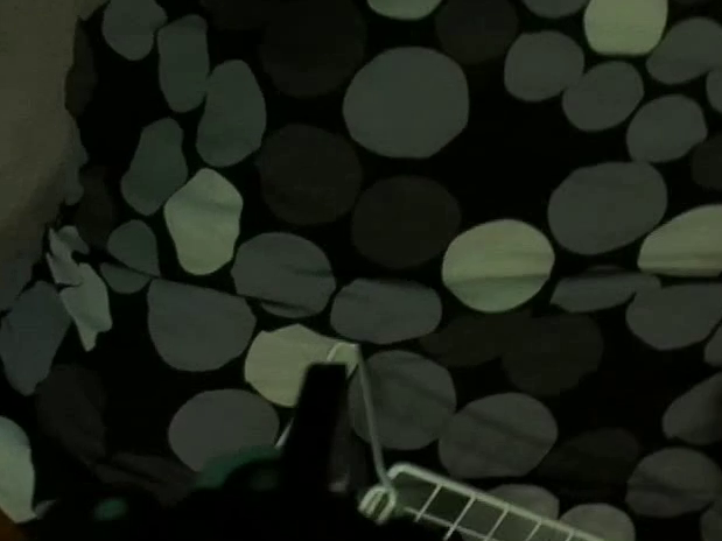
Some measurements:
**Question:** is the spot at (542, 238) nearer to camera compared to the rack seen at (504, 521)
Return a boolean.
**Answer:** True

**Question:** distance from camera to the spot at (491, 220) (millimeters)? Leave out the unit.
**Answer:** 636

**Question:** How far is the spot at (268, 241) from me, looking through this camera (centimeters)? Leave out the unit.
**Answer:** 65.6

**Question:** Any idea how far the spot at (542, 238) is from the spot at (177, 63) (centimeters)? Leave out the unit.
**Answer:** 31.9

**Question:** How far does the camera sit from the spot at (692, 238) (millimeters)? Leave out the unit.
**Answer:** 637

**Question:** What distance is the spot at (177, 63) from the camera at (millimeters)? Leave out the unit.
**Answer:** 697

